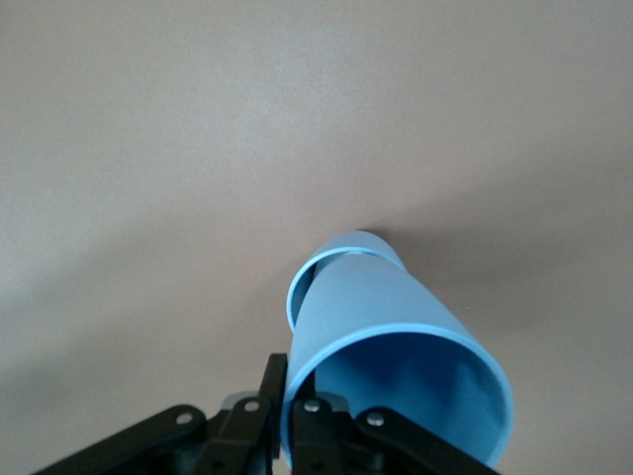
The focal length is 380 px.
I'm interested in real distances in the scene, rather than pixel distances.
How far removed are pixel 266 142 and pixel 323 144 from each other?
47 mm

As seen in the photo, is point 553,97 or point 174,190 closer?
point 553,97

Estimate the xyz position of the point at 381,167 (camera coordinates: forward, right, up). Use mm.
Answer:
(306, 50, 57)

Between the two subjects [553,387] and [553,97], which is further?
[553,387]

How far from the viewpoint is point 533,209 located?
29.8cm

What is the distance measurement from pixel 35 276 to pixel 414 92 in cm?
39.1

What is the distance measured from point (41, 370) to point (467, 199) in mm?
453

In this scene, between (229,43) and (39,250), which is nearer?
(229,43)

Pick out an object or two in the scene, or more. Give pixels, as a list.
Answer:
- bright blue cup (396, 336)

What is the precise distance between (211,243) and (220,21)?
18.1cm

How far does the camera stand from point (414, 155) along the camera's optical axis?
11.85 inches

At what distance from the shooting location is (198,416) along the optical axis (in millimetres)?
112

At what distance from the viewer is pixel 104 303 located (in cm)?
36.9

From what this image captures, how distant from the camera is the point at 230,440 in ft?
0.316

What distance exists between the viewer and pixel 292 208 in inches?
12.74

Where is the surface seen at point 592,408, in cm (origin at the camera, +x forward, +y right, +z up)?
(32.8, 23.7, -14.6)

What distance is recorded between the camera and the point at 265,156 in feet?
1.039

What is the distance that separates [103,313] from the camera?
0.372 metres
